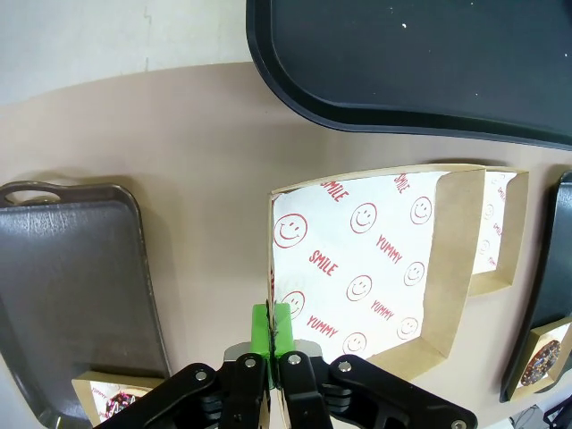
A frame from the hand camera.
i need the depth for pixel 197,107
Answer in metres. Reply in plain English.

Its depth is about 0.286 m.

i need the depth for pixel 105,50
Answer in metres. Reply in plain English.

The camera is 0.263 m from pixel 105,50.

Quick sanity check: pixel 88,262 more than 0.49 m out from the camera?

No

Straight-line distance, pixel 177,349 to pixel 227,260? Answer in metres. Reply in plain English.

It comes to 0.130 m.

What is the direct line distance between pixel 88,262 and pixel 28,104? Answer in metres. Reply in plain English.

My estimate is 0.194 m.

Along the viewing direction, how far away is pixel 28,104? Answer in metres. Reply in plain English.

0.265 m from the camera.

